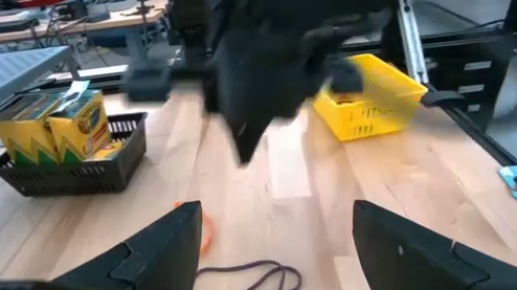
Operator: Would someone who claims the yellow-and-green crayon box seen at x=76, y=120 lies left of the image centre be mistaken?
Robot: No
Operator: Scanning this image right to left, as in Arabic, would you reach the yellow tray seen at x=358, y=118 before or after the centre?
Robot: Before
